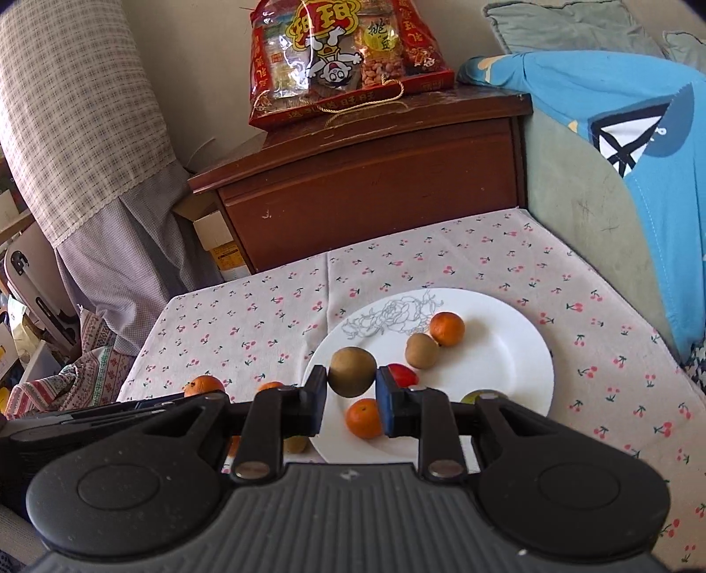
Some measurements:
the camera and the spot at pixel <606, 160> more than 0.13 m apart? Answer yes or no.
yes
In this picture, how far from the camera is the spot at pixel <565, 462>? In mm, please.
~51 mm
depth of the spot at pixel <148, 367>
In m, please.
~0.377 m
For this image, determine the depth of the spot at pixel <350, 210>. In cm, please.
~45.2 cm
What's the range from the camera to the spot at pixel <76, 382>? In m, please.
~0.433 m
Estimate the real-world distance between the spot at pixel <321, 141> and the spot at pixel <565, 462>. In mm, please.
~410 mm
